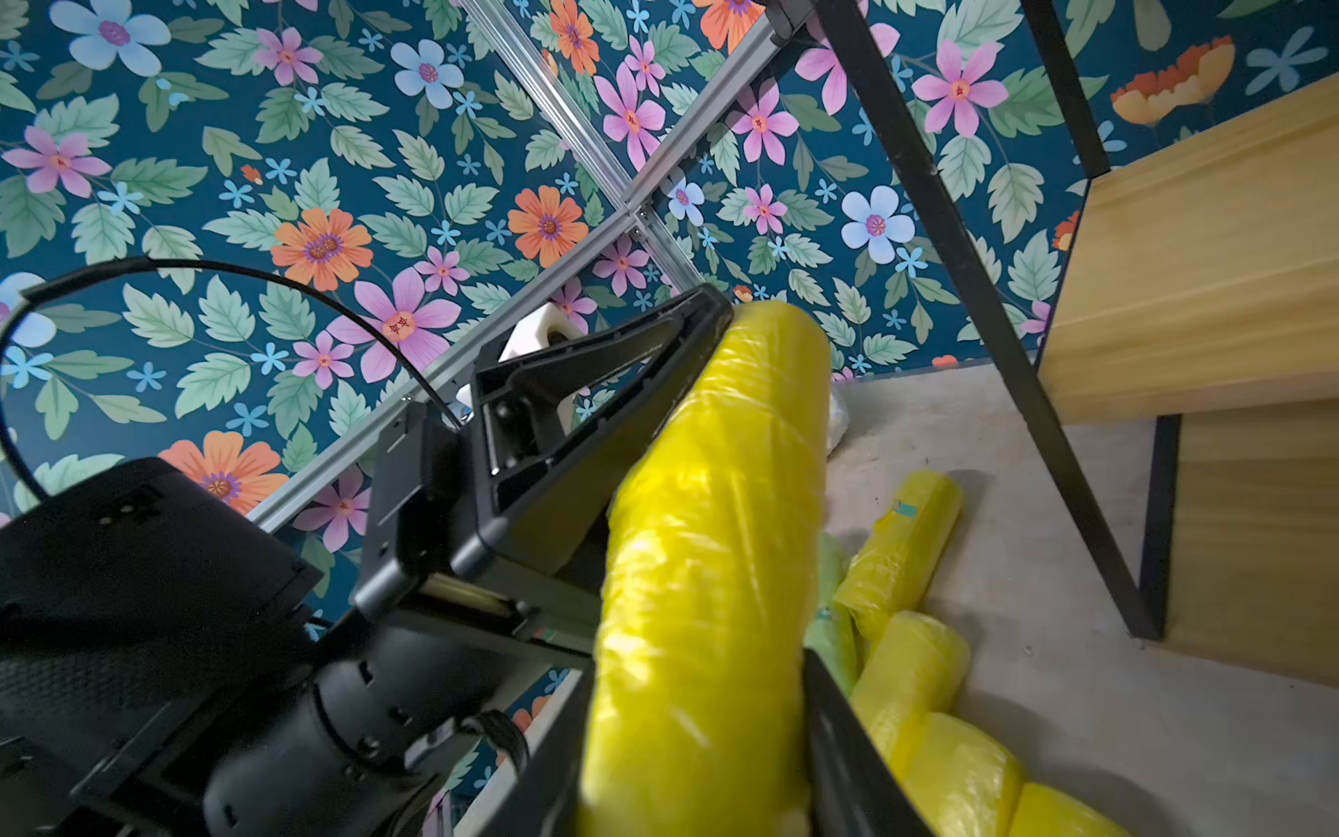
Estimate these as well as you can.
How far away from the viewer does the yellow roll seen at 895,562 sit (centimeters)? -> about 36 cm
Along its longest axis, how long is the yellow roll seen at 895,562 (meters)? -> about 0.14 m
